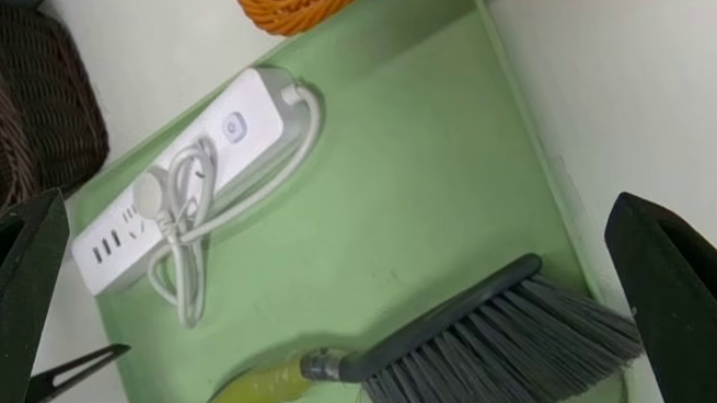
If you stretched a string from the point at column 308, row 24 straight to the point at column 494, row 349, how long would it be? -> about 17.5 cm
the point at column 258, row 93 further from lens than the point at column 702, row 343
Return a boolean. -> true
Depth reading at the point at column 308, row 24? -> about 33.4 cm
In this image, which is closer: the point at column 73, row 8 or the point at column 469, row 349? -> the point at column 469, row 349
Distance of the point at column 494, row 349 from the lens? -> about 34.0 cm
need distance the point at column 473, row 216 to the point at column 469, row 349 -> about 7.4 cm
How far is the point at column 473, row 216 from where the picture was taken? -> about 38.5 cm
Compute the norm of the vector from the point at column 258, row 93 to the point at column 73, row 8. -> about 23.7 cm
